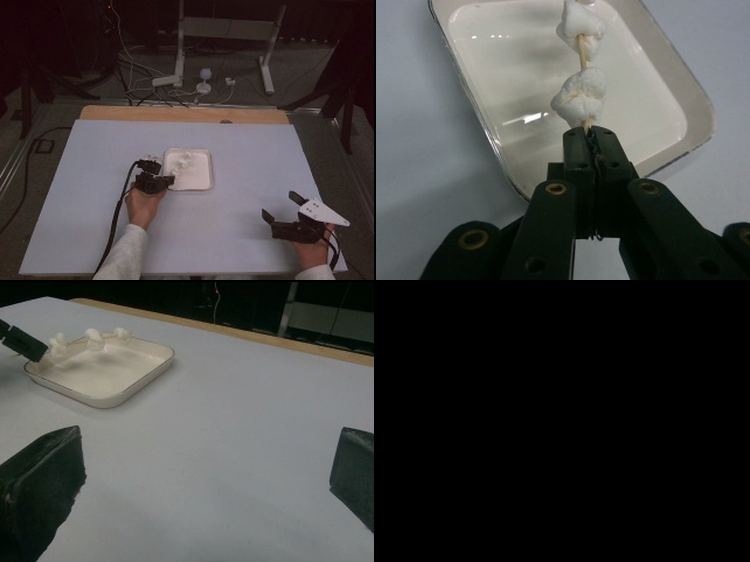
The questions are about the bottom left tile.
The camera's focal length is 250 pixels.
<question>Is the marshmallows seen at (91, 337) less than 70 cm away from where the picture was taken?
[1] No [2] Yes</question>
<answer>2</answer>
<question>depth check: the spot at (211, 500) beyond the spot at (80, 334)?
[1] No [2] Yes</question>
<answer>1</answer>
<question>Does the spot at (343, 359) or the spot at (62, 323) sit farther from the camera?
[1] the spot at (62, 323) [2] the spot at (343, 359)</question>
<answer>1</answer>
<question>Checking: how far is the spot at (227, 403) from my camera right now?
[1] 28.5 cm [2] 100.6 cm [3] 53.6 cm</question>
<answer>1</answer>
